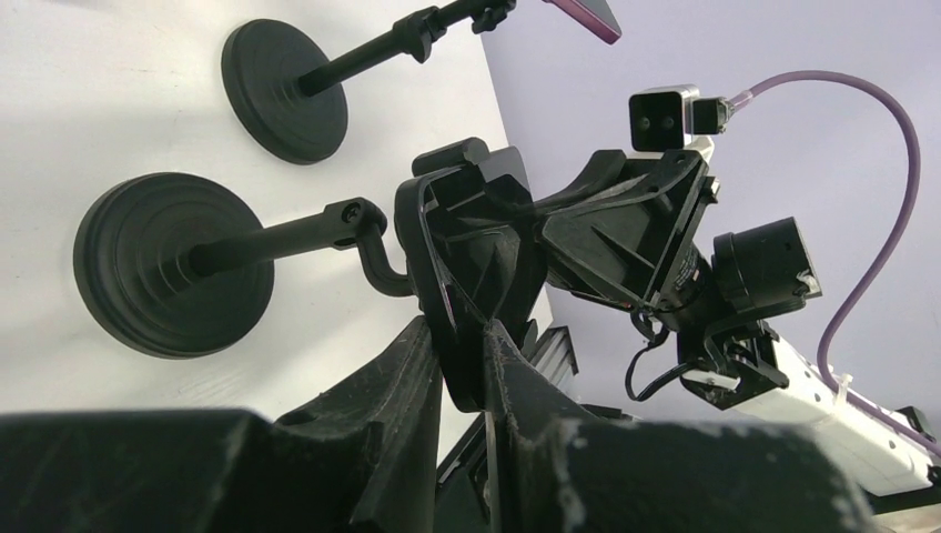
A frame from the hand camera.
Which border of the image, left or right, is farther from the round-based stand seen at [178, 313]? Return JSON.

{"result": "right"}

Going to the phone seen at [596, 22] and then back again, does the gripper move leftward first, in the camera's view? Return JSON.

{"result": "no"}

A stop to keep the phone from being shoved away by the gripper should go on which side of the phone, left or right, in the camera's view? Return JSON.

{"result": "right"}

